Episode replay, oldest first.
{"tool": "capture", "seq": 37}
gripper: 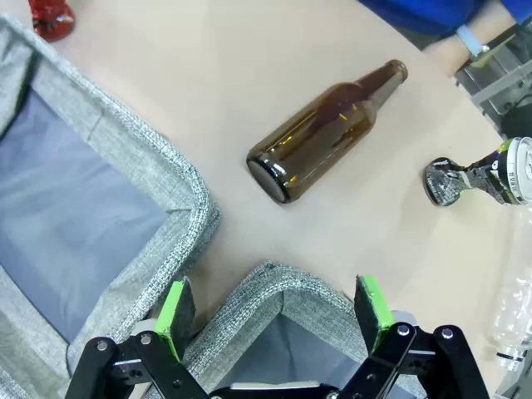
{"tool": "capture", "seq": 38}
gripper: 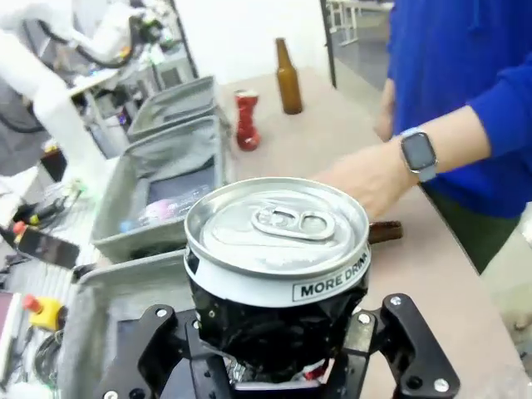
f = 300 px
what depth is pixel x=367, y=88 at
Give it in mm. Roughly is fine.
about 2546 mm
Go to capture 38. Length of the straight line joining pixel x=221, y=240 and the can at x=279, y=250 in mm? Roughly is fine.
about 19 mm
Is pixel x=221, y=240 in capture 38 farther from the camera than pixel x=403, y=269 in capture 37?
no
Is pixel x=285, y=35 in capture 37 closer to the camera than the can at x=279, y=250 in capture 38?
no
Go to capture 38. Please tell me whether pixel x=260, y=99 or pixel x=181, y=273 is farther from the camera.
pixel x=260, y=99
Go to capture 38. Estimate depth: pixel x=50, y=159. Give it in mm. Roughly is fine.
about 1882 mm
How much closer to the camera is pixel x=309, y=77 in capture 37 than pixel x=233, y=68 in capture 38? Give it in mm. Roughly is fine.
1562 mm
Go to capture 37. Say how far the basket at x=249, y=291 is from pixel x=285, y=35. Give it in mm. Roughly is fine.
about 270 mm
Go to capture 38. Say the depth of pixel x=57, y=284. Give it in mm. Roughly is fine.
about 657 mm
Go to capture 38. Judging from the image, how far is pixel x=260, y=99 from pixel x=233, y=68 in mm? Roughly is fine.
about 1200 mm
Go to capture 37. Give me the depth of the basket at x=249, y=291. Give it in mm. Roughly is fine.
about 173 mm
